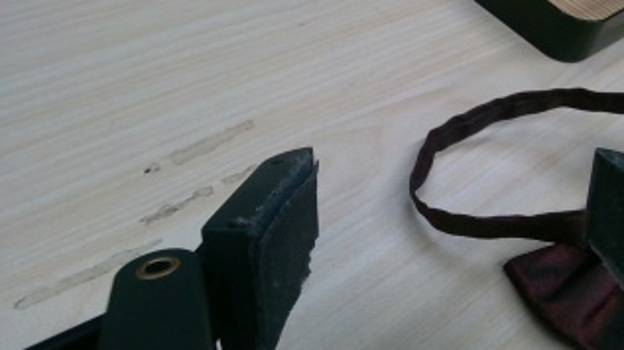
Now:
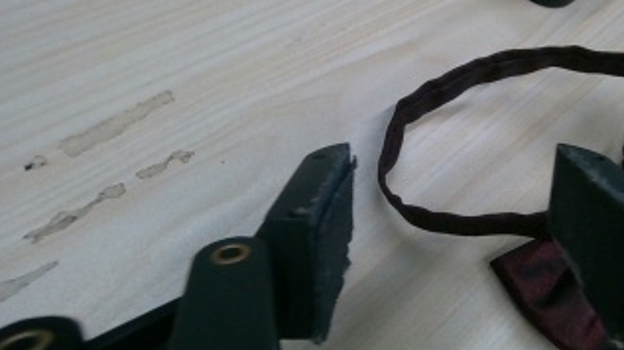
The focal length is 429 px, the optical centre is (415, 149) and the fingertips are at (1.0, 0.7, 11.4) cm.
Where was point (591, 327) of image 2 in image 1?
[590, 319]
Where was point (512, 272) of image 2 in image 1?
[520, 271]
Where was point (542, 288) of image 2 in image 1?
[547, 285]
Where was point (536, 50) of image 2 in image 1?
[546, 91]
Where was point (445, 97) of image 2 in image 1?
[470, 130]
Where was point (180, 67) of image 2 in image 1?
[260, 103]
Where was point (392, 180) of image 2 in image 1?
[423, 195]
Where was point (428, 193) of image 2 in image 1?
[453, 206]
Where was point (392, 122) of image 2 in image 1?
[423, 147]
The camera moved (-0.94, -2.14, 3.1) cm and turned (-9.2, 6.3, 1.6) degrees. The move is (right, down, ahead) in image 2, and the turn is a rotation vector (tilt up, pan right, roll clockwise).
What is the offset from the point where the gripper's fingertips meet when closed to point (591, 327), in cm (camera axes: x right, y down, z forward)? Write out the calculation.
Match in image 1: (590, 319)
Lens distortion: small
With the camera's turn undone = (590, 319) rotated by (9.2, -6.3, -1.6) degrees = (534, 235)
Disparity in y = 235 - 327 = -92 px
Pixels from centre = 235 - 149 = 86 px
Depth = (focal length * move down - pixels from centre * move ahead) / disparity = (429 * (-2.14) - 86 * 3.1) / (-92) = (-918.06 - 266.6) / (-92) = -1184.66 / (-92) = 12.9 cm
Right of the camera = (x - centre x) * depth / focal length = (591 - 415) * 12.9 / 429 = 5.3 cm
Down from the camera = (y - centre y) * depth / focal length = (327 - 149) * 12.9 / 429 = 5.4 cm
From the fingertips = (right, down, depth) - fingertips = (5.3, 5.4, 12.9) - (1.0, 0.7, 11.4) = (4.3, 4.7, 1.5) cm
Is that point where the fingertips would close? no
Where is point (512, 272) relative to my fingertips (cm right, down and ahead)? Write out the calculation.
Match in image 1: (520, 271)
Lens distortion: small
With the camera's turn undone = (520, 271) rotated by (9.2, -6.3, -1.6) degrees = (471, 195)
Disparity in y = 195 - 272 = -77 px
Pixels from centre = 195 - 149 = 46 px
Depth = (focal length * move down - pixels from centre * move ahead) / disparity = (429 * (-2.14) - 46 * 3.1) / (-77) = (-918.06 - 142.6) / (-77) = -1060.66 / (-77) = 13.8 cm
Right of the camera = (x - centre x) * depth / focal length = (512 - 415) * 13.8 / 429 = 3.1 cm
Down from the camera = (y - centre y) * depth / focal length = (272 - 149) * 13.8 / 429 = 4.0 cm
From the fingertips = (right, down, depth) - fingertips = (3.1, 4.0, 13.8) - (1.0, 0.7, 11.4) = (2.1, 3.3, 2.4) cm
Is that point where the fingertips would close? no
